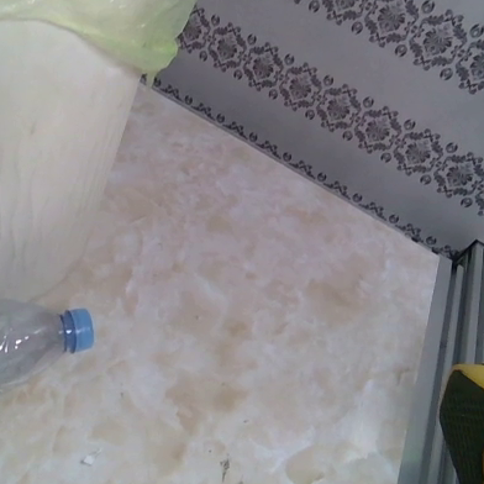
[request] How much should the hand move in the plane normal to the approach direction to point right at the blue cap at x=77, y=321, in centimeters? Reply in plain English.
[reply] The in-plane displacement from the gripper axis to the blue cap at x=77, y=321 amounts to 9.1 cm to the left and 16.2 cm down.
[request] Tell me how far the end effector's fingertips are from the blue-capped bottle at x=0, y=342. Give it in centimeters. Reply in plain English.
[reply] The separation between the fingertips and the blue-capped bottle at x=0, y=342 measures 31.6 cm.
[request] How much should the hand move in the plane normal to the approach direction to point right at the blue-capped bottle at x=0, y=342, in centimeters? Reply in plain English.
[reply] In gripper coordinates, pointing the fingers straight at the blue-capped bottle at x=0, y=342 calls for a shift of 15.0 cm to the left and 17.9 cm down.
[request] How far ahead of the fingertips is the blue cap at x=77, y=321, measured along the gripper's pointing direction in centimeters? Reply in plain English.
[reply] The blue cap at x=77, y=321 lies ahead of the gripper tips, along the gripper axis, by 21.7 cm.
